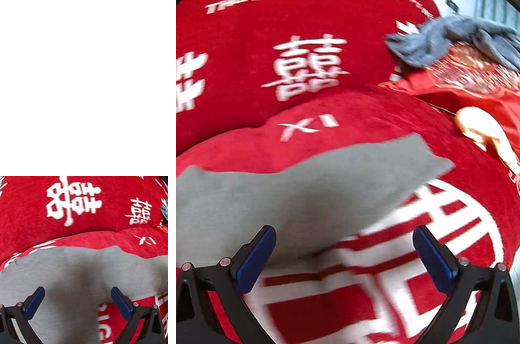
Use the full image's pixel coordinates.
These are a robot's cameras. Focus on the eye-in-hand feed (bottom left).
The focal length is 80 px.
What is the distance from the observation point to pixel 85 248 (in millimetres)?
226

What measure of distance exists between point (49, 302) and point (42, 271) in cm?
8.9

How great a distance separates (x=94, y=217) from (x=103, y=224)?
5.7cm

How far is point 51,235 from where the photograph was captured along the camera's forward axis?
10.92 inches

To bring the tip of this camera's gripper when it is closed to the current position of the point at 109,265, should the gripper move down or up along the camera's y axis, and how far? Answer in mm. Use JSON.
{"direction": "up", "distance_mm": 30}

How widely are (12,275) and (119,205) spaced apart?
1.614ft

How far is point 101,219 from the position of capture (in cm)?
27.4

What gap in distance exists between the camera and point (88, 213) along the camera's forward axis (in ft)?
0.807

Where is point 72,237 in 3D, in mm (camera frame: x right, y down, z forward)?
(-45, -88, 298)

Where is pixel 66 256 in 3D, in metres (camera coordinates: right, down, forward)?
(-0.047, -0.011, 0.215)

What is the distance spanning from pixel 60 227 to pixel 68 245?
0.238 feet

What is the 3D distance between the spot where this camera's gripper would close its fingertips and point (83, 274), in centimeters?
4.2

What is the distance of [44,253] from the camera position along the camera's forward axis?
9.25 inches

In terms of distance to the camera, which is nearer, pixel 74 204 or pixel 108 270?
pixel 108 270

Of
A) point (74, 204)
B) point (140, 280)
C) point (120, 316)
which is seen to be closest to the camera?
point (120, 316)

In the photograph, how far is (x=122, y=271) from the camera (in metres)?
0.161

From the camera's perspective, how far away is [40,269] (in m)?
0.195

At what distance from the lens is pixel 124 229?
33.8 centimetres

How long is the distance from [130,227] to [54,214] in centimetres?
34.5

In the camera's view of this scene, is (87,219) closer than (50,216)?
No

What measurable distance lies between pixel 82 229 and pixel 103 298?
0.819ft

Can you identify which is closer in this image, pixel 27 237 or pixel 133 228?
pixel 27 237

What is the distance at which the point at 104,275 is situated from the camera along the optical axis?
0.521ft

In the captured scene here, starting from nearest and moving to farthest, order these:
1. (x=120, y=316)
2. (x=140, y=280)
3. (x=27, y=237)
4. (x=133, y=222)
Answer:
(x=120, y=316)
(x=140, y=280)
(x=27, y=237)
(x=133, y=222)

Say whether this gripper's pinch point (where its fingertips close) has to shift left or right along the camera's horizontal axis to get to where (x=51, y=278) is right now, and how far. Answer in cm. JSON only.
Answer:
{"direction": "left", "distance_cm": 6.3}

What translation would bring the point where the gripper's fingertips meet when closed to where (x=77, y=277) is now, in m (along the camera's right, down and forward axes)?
(-0.004, -0.003, 0.037)

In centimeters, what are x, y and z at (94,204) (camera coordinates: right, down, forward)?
(3.9, -19.5, 22.9)
